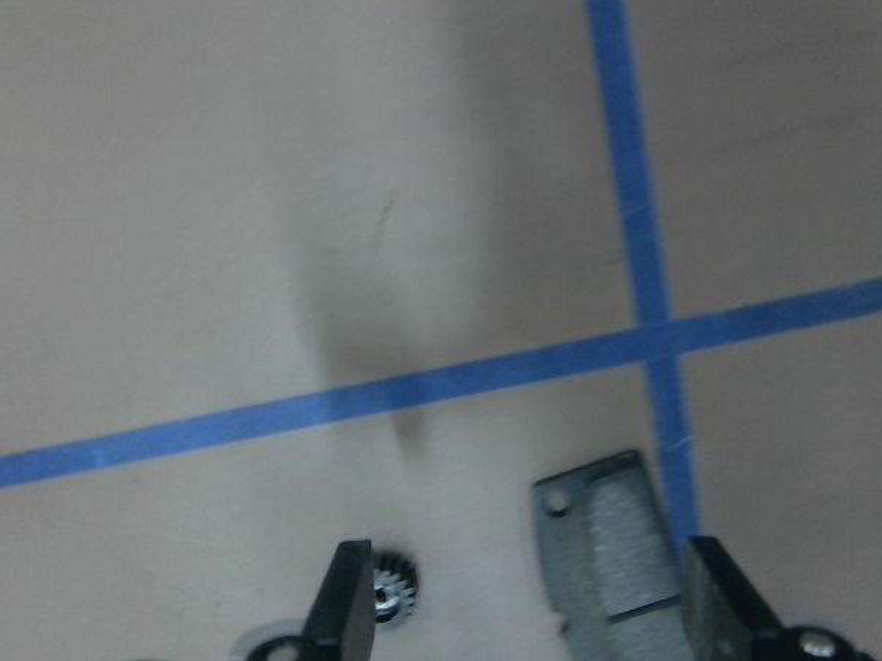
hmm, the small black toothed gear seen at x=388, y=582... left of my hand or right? left
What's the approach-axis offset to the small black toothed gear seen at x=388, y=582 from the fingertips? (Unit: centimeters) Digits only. 4.5
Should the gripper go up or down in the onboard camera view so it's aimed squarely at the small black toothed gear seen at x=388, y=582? down
